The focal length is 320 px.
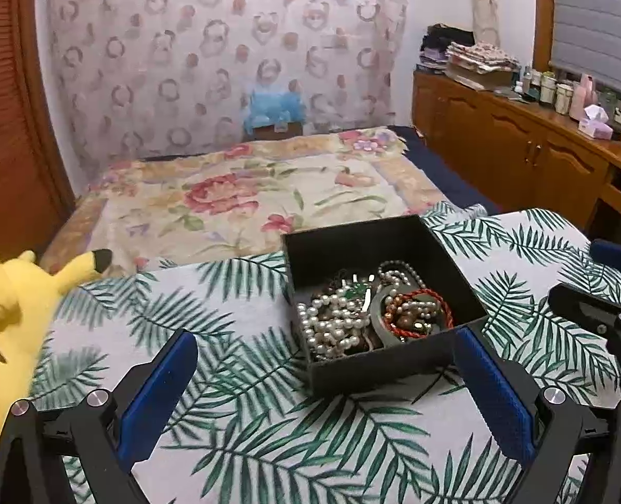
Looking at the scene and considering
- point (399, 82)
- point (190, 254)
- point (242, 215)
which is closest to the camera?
point (190, 254)

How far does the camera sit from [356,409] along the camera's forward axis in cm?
20.9

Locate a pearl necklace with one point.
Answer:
(332,328)

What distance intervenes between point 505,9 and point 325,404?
89.98 inches

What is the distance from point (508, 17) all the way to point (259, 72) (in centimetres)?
164.7

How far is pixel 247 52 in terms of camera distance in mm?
1649

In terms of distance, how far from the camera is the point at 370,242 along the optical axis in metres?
0.290

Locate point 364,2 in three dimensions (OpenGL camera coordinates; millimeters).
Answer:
(321, 1559, -1535)

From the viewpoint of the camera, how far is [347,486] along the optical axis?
0.542ft

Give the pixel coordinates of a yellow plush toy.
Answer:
(9, 307)

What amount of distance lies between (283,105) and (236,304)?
1833 millimetres

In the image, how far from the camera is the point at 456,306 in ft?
0.768

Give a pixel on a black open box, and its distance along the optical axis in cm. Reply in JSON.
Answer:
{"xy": [436, 244], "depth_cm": 25.7}

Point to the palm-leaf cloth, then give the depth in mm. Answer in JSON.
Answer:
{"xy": [274, 431], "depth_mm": 199}

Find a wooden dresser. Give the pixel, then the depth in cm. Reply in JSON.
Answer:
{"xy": [560, 167], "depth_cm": 100.3}

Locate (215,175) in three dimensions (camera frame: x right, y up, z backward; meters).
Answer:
(-0.367, 0.288, -1.162)

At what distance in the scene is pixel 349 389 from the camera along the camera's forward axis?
214 millimetres

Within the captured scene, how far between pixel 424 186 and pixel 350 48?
4.196 ft

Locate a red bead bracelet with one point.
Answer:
[417,310]

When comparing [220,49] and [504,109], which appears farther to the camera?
[220,49]

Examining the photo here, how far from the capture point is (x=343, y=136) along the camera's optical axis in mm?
1381

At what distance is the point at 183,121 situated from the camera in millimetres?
1800

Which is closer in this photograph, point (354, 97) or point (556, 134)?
point (556, 134)
